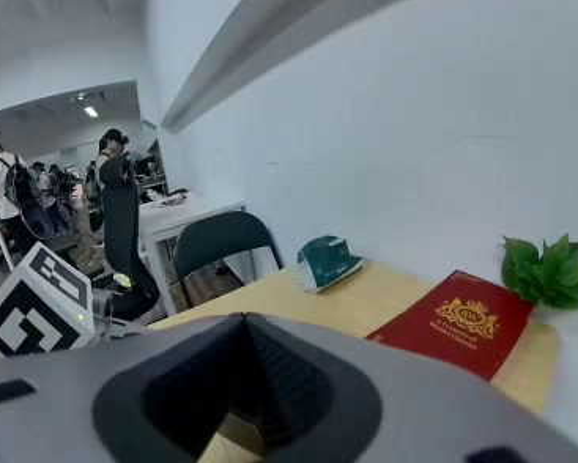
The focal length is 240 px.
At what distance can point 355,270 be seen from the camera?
1.962 feet

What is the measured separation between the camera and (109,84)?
1951 mm

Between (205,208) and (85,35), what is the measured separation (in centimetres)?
287.7

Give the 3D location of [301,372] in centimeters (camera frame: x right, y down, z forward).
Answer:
(0.5, 4.4, 7.1)

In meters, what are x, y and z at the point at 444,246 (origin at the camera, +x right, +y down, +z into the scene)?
(0.331, 0.038, 0.479)

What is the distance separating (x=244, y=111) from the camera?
3.171ft

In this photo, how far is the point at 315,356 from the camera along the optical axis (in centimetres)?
7.3

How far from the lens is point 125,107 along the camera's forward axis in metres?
3.278

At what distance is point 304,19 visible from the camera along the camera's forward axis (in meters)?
0.521

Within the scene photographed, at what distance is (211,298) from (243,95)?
4.640 feet

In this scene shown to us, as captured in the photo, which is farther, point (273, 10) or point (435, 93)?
point (273, 10)

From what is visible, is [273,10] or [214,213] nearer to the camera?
[273,10]

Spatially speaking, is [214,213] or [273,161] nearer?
[273,161]

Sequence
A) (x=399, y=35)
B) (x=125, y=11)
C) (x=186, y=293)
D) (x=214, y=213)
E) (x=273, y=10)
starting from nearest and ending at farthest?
(x=399, y=35) → (x=273, y=10) → (x=186, y=293) → (x=214, y=213) → (x=125, y=11)

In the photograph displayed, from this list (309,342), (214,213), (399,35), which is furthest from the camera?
(214,213)

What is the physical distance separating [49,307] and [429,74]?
0.602 m

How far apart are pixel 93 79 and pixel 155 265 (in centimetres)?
256.6

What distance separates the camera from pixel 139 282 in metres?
1.075

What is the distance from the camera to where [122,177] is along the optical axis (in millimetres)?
927

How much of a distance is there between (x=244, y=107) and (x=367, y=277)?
0.852m

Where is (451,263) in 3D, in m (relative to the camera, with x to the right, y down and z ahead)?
(0.346, 0.075, 0.478)

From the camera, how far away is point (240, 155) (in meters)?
1.143

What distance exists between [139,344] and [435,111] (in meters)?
0.535
